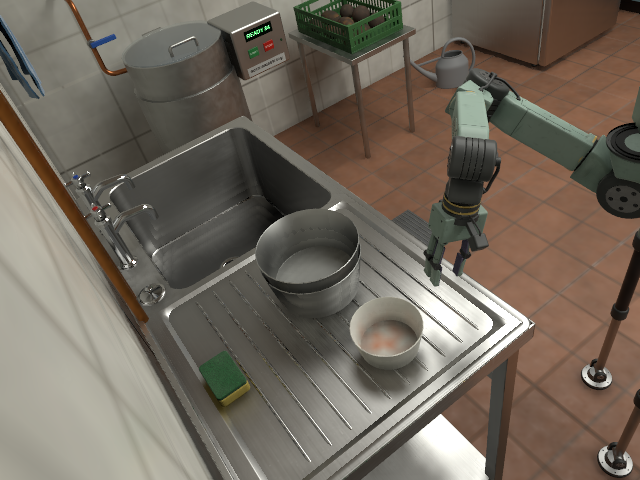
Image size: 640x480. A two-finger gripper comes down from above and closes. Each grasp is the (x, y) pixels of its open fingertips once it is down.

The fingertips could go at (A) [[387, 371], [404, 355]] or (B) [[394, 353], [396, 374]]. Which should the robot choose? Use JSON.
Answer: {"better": "B", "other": "slips"}

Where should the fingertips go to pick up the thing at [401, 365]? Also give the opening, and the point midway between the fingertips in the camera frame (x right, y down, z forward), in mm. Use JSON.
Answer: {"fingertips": [[391, 376], [392, 351]], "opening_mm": 53, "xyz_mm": [132, 228, 964]}

